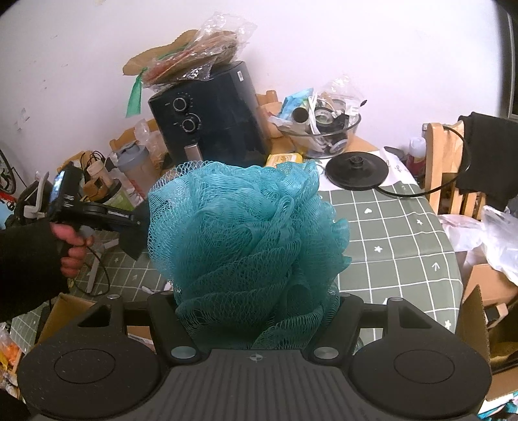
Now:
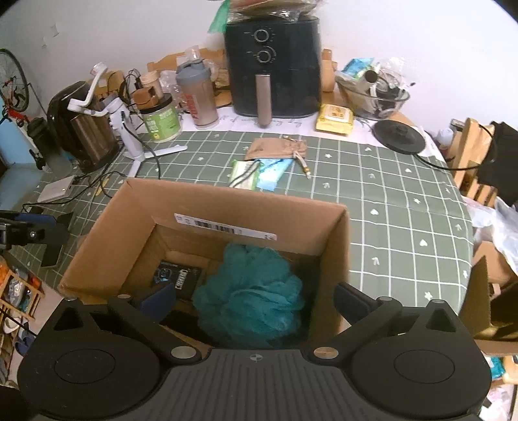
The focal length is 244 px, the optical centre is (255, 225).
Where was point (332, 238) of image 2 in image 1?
hidden
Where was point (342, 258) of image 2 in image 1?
hidden
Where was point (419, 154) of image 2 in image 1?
[381, 185]
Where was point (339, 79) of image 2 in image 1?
[276, 125]
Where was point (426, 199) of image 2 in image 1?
[391, 243]
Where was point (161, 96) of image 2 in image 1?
[110, 183]
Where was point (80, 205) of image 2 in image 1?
hidden
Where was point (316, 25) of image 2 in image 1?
[236, 72]
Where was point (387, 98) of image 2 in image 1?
[333, 130]
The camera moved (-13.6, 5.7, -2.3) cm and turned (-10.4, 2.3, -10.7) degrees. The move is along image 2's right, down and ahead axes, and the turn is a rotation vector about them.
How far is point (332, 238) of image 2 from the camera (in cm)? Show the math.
Match in image 1: hidden, so can't triangulate
Depth ≈ 23.3 cm
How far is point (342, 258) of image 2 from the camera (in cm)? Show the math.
Match in image 1: hidden, so can't triangulate
Depth ≈ 18.5 cm
